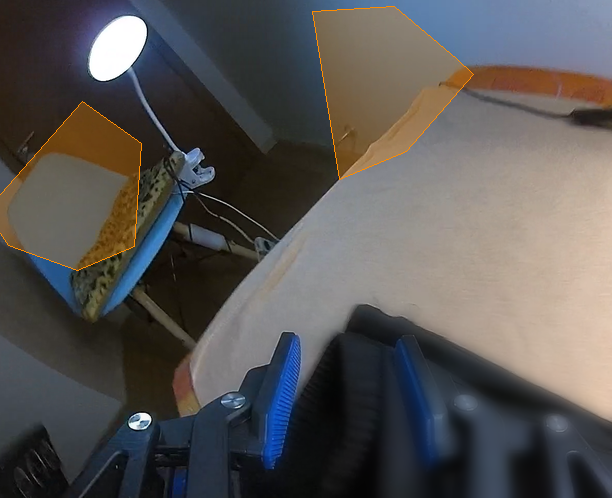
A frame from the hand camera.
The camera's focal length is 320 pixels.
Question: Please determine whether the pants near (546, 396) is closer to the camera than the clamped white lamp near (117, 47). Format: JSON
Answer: {"result": true}

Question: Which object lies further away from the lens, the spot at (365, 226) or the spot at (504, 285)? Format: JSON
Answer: {"result": "spot at (365, 226)"}

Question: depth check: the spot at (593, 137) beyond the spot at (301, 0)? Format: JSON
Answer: {"result": false}

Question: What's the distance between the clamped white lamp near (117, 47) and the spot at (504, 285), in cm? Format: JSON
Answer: {"result_cm": 51.8}

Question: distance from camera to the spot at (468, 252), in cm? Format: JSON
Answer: {"result_cm": 22.0}

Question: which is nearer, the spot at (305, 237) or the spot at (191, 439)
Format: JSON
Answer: {"result": "spot at (191, 439)"}

